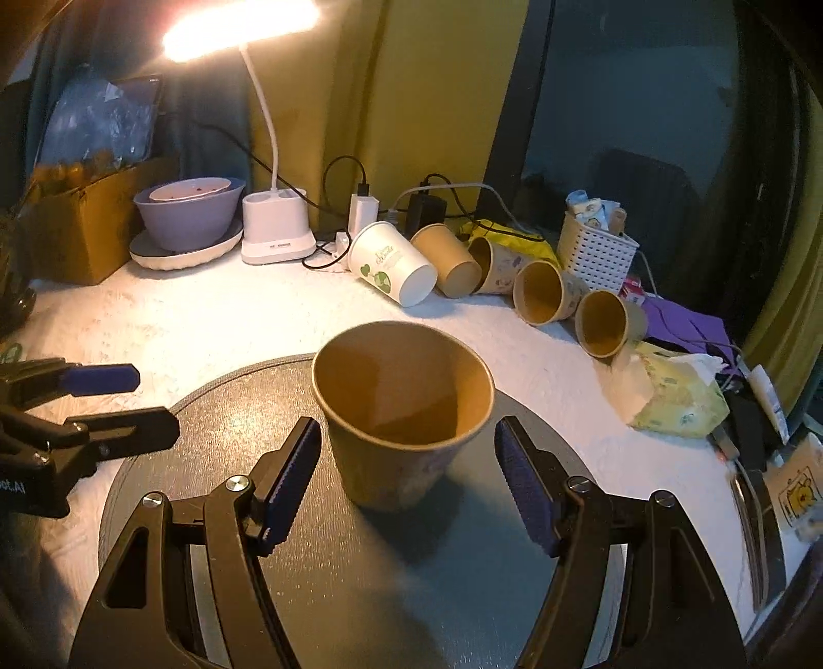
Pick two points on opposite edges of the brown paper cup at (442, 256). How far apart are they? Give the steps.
Real size ≈ 10.0 cm
Edges: (422, 228), (470, 293)
Apparent size = √((470 - 422)² + (293 - 228)²) = 81 px
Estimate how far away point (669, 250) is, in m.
0.563
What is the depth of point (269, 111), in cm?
30.8
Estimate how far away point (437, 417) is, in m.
0.163
